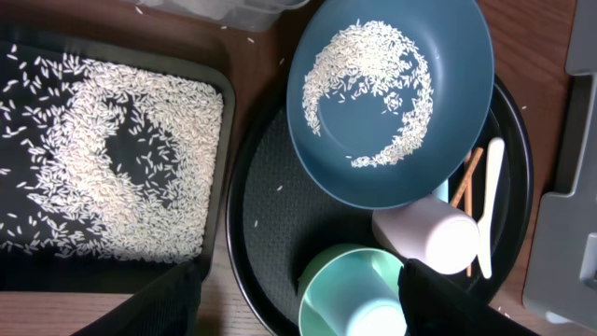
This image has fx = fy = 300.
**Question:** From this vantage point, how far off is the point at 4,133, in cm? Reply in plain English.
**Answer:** In camera coordinates, the point at 4,133 has a depth of 23.5 cm.

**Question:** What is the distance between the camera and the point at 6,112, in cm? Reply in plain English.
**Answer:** The z-distance from the camera to the point at 6,112 is 23.4 cm.

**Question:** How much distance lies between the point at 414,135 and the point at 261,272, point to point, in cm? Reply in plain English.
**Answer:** The Euclidean distance from the point at 414,135 to the point at 261,272 measures 20.8 cm.

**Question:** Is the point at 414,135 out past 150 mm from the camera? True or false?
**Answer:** true

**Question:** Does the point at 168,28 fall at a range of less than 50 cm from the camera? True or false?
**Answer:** true

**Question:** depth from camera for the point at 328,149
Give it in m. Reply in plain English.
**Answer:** In this image, the depth of the point at 328,149 is roughly 0.290 m.

